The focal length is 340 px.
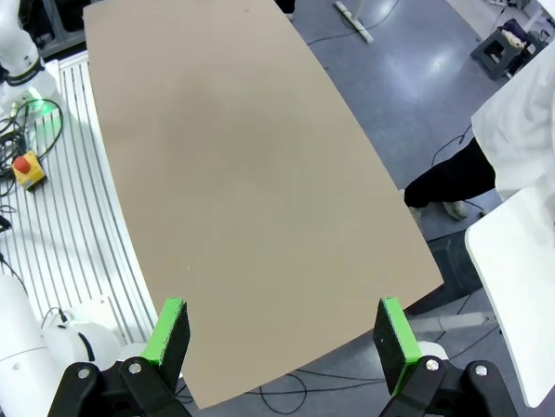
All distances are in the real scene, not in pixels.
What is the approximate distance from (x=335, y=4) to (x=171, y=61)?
2162mm

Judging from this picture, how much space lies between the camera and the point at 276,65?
84.8 cm

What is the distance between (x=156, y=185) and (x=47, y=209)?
1.186 ft

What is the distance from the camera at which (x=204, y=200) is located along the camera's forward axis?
2.243ft

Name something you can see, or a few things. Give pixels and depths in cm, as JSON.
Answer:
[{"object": "slotted metal mounting plate", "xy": [75, 219], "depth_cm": 75.2}, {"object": "red emergency-stop button", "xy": [22, 164], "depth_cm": 67.9}]

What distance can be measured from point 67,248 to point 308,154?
2.083 feet

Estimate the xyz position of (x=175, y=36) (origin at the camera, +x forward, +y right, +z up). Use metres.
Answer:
(0.834, -0.285, 0.485)

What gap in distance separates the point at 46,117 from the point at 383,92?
197.2 cm

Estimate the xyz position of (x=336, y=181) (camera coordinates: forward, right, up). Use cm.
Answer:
(75.3, 13.5, 6.0)

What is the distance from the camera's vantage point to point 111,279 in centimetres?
71.9

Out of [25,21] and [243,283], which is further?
[25,21]

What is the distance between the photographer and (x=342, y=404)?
1.407 meters

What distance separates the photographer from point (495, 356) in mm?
1578

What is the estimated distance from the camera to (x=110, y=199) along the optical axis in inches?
30.96

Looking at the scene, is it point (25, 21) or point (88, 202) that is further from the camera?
point (25, 21)

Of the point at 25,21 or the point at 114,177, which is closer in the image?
the point at 114,177

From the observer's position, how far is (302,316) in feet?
2.083

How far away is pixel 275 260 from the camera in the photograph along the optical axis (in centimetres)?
66.5
